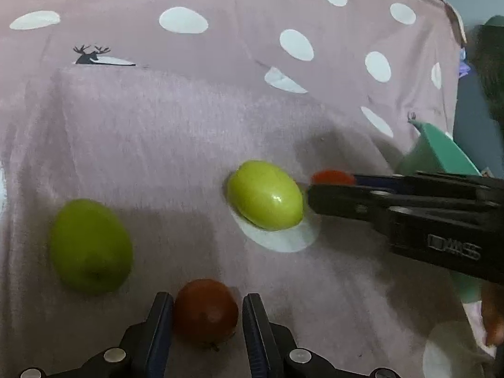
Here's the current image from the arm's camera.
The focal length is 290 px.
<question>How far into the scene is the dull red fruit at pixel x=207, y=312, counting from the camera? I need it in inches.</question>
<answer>4.3</answer>
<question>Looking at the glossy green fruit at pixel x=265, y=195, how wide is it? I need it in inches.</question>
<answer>1.9</answer>
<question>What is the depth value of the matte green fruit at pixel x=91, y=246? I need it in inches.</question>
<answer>4.0</answer>
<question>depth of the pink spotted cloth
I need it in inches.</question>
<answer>7.1</answer>
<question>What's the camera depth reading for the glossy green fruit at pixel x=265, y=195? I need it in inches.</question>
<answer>6.1</answer>
